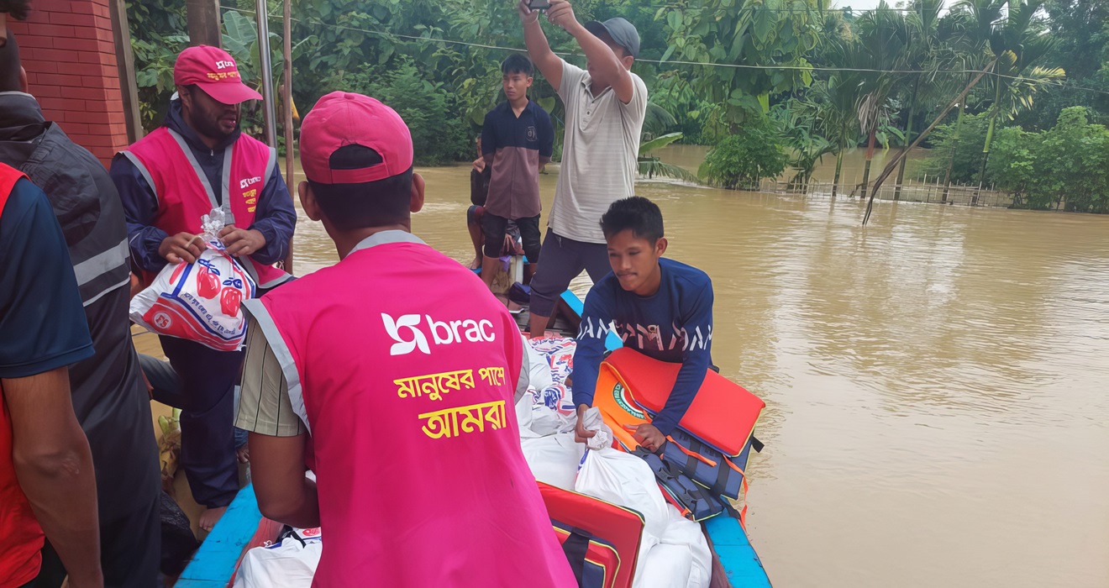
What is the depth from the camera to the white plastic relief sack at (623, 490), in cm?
241.4
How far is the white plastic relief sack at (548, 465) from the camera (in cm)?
270.5
